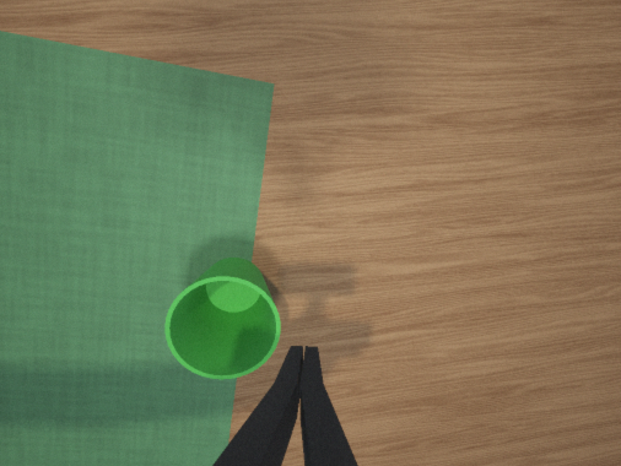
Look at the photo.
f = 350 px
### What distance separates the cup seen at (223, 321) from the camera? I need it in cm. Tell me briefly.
Roughly 30.1 cm from the viewpoint.

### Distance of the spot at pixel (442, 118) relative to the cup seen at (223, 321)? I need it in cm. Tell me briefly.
I get 25.8 cm.

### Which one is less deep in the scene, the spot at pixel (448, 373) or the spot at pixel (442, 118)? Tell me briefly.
The spot at pixel (442, 118) sits closer.

